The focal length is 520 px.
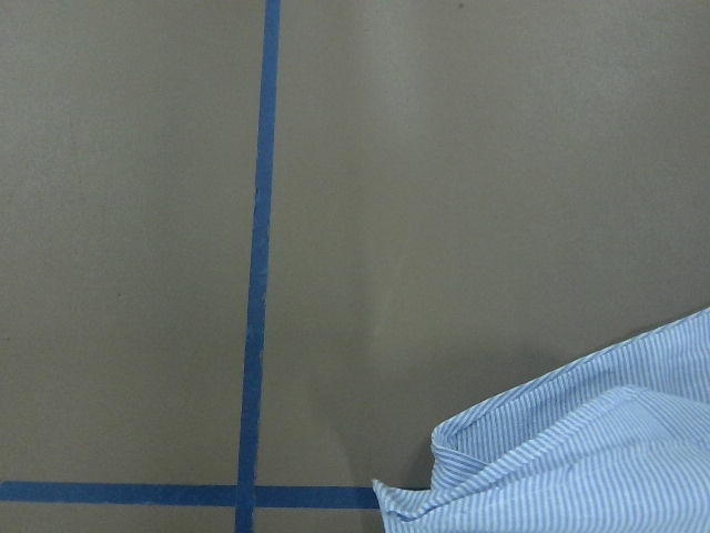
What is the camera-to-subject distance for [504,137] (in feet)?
0.962

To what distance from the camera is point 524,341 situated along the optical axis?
0.859ft

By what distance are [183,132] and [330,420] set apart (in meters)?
0.191

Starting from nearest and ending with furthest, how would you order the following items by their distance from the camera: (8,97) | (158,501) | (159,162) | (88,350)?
1. (158,501)
2. (88,350)
3. (159,162)
4. (8,97)

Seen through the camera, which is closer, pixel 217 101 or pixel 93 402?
pixel 93 402

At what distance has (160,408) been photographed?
0.269 metres

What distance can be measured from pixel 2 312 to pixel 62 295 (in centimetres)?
3.6

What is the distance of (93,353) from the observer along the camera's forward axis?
0.280 metres

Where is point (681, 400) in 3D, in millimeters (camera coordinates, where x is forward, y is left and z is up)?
(238, -151, -61)

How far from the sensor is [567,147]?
289 mm

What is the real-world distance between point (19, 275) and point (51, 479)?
0.116 meters

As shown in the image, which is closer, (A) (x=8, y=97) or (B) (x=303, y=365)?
(B) (x=303, y=365)

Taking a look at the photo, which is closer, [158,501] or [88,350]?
[158,501]

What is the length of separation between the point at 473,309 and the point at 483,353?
0.023 meters

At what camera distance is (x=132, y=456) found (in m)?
0.264

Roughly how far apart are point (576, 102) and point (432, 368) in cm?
17.4

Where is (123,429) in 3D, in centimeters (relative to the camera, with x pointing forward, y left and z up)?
(26.8, 12.1, -8.3)

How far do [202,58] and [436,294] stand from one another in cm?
21.1

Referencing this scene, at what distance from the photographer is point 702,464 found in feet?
0.730

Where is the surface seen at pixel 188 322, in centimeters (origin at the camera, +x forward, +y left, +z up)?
(28.0, 9.1, -2.9)

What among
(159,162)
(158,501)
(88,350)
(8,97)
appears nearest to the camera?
(158,501)

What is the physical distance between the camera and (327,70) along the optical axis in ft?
1.040

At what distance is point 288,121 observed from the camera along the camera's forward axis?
31.0 centimetres
